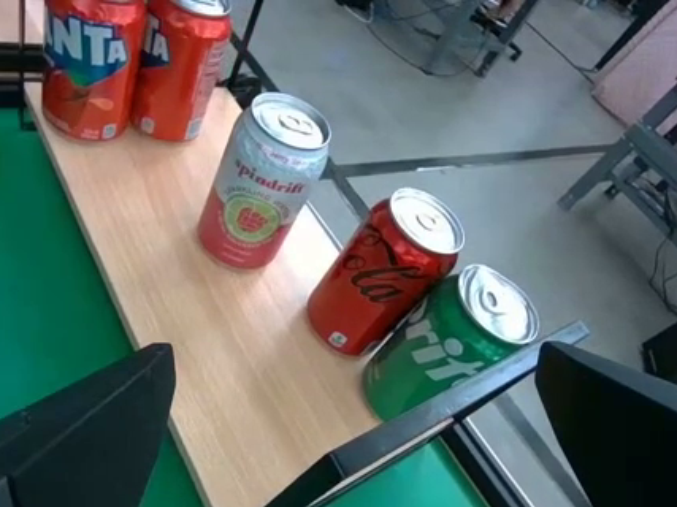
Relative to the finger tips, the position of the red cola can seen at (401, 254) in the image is higher.
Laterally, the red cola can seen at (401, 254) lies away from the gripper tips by 1.6 in to the right.
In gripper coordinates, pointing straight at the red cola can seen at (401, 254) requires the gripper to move down.
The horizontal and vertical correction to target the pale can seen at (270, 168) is 1.6 in to the left and 0.3 in up.
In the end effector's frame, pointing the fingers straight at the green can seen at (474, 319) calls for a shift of 3.0 in to the right and 2.5 in down.
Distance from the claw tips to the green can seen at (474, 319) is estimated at 7.6 in.
